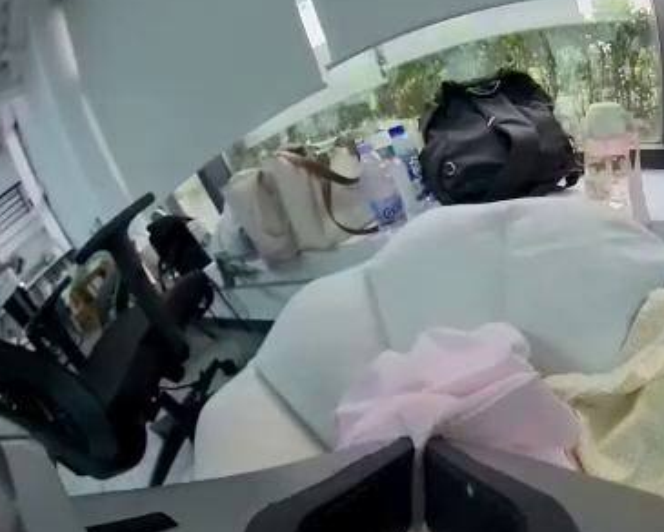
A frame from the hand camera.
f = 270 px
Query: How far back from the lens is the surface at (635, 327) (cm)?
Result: Roughly 17.4 cm from the viewpoint.
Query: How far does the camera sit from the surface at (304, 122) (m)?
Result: Looks like 1.188 m.
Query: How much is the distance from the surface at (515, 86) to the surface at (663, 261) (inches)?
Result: Somewhere around 21.3 in.
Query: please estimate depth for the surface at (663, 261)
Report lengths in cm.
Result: I'd say 17.4 cm.
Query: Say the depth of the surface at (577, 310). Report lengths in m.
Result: 0.236 m.
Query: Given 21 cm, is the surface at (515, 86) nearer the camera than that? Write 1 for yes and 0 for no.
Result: 0
